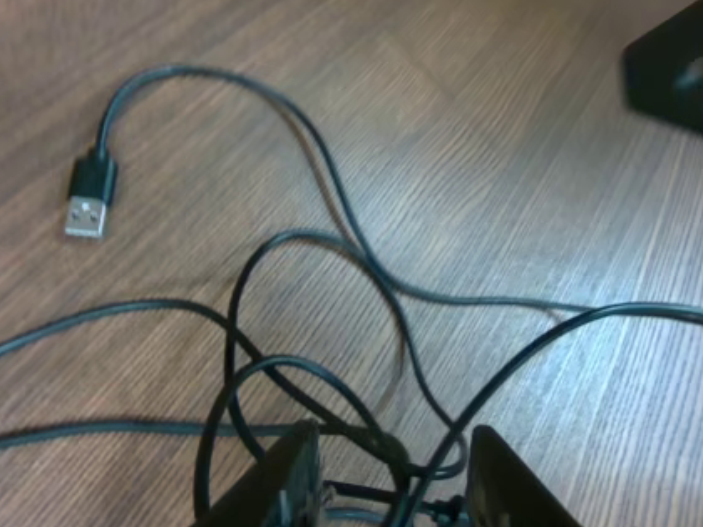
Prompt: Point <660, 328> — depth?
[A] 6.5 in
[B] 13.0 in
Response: [B]

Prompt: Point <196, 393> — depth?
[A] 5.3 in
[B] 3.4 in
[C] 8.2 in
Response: [C]

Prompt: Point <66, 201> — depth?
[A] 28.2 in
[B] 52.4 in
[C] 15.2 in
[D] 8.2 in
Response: [D]

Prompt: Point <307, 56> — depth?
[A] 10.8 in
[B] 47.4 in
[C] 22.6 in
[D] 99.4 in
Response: [A]

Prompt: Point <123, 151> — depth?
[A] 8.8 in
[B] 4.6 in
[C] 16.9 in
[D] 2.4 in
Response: [A]

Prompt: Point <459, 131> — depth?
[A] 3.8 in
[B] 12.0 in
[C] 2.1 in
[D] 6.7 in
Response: [B]

